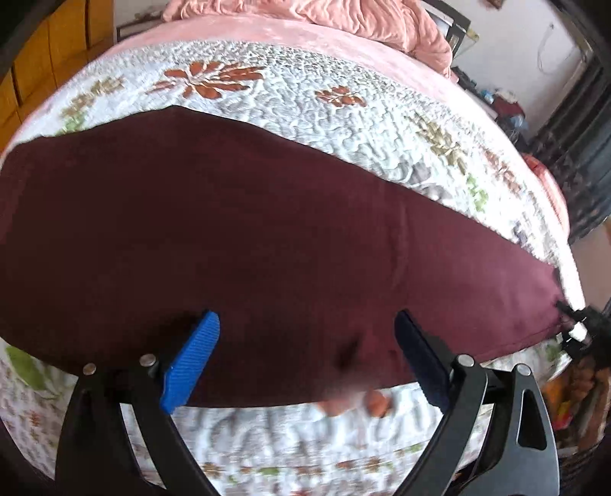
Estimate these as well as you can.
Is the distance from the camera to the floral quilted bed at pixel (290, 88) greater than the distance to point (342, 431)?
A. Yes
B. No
A
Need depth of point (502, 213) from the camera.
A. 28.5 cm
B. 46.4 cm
A
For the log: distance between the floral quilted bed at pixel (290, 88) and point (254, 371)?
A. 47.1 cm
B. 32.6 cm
B
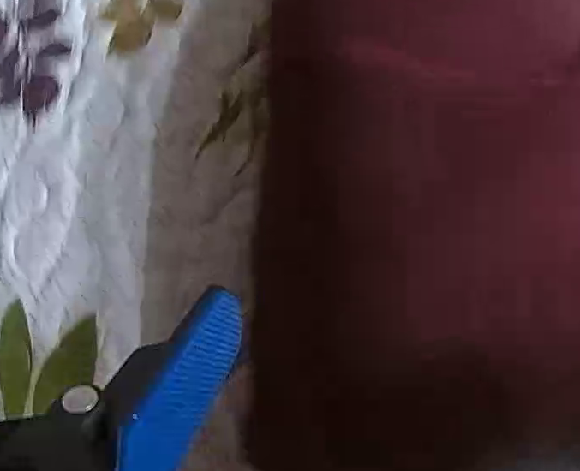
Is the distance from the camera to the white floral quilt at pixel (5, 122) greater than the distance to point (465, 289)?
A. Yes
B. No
A
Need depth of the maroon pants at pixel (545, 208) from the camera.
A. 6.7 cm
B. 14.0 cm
B
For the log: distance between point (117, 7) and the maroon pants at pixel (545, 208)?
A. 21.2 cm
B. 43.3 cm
A
